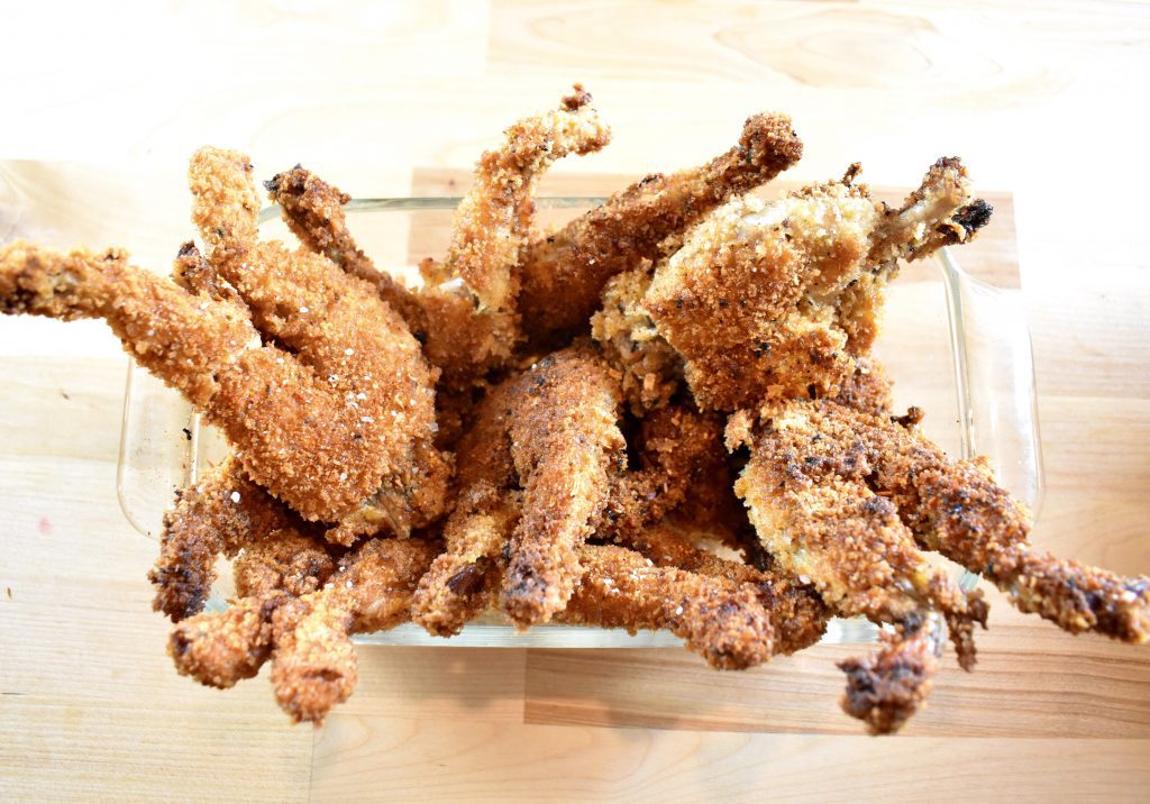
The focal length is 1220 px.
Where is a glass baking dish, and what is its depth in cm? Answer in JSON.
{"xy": [916, 349], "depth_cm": 37.7}
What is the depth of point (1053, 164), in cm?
40.2
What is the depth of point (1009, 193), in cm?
39.8
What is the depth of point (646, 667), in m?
0.36
